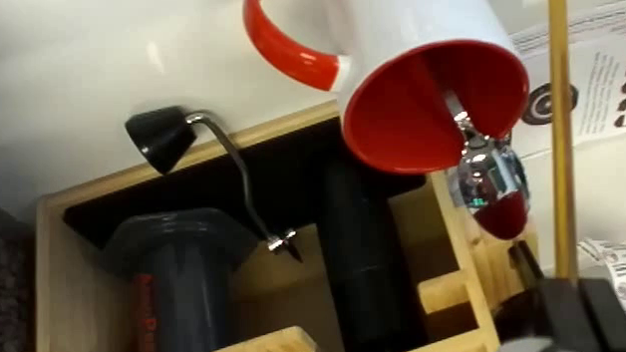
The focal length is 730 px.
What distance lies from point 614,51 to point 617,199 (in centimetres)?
19.1

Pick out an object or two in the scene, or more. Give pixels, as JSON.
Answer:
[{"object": "slim gold-looking stick", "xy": [561, 108]}]

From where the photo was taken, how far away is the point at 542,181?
0.535 m

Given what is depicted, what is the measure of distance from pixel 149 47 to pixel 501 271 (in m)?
0.239

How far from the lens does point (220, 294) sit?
479 mm

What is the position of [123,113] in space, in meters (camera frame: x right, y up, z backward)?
(-0.110, 0.036, -0.469)

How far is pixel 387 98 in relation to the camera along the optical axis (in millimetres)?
384

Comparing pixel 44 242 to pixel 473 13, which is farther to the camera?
pixel 44 242

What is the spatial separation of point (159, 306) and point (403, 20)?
24.4 cm

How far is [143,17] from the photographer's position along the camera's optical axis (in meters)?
0.415

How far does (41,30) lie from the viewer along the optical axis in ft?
1.354

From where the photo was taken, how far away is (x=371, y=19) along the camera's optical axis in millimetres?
334

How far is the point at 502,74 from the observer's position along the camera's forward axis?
0.347 meters

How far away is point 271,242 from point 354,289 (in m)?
0.084

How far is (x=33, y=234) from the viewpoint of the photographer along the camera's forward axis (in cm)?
52.5

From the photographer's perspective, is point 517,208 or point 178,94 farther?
point 178,94

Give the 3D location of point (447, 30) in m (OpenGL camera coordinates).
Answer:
(0.058, 0.062, -0.314)
